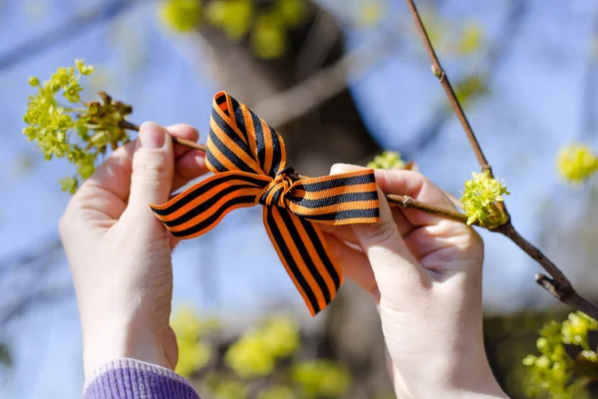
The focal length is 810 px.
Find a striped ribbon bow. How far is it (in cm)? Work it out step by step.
Location: (279, 196)
Opposite edges: (207, 154), (341, 273)
Apparent size = √((341 - 207)² + (273 - 154)²) = 179 px
Physical size ≈ 9.8 cm
Distance from the camera = focal length × physical size / apparent size = 810 × 9.8 / 179 = 44.3 cm
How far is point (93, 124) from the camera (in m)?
0.460
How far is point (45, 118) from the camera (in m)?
0.440
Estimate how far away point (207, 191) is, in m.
0.438
